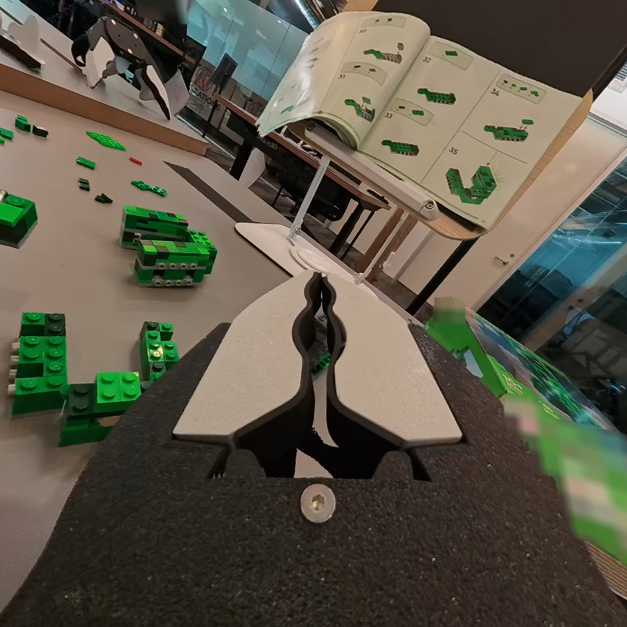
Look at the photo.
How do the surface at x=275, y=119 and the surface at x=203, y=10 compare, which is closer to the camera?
Closer: the surface at x=275, y=119
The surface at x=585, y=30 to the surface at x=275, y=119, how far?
Estimated: 36.9 cm.
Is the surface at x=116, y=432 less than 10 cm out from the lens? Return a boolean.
True
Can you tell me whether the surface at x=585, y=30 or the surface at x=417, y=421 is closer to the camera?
The surface at x=417, y=421.
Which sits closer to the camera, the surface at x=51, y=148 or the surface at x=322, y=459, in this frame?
The surface at x=322, y=459 is closer to the camera.
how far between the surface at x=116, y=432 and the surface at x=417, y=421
6.5 cm or so.
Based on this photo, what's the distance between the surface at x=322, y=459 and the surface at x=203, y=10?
~626.6 cm
